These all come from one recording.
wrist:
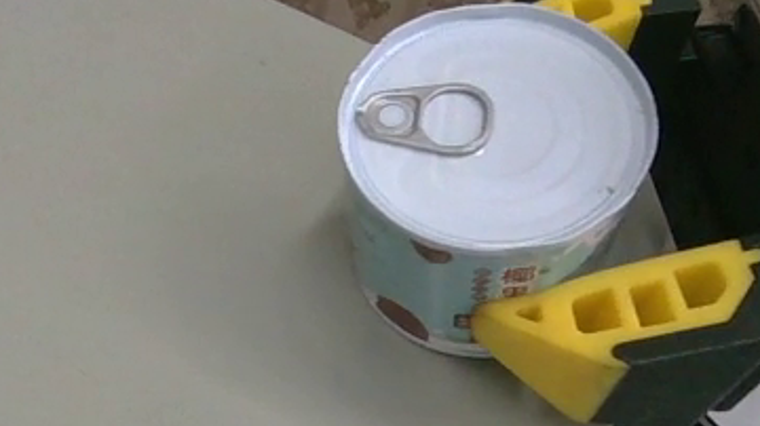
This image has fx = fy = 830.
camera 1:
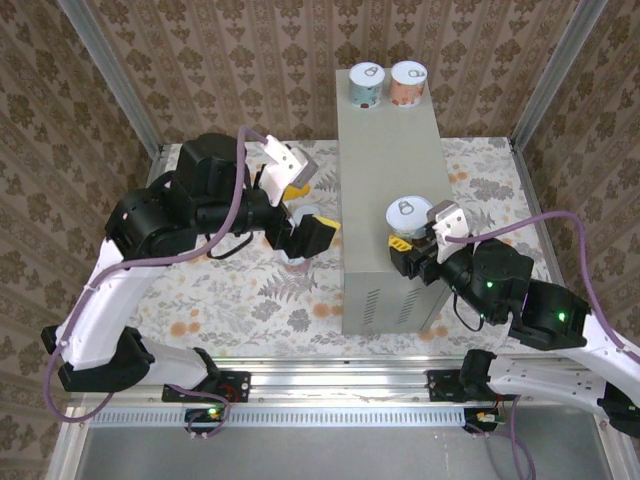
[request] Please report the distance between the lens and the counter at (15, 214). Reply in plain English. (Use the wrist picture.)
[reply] The counter at (15, 214) sits about 9.8 inches away.
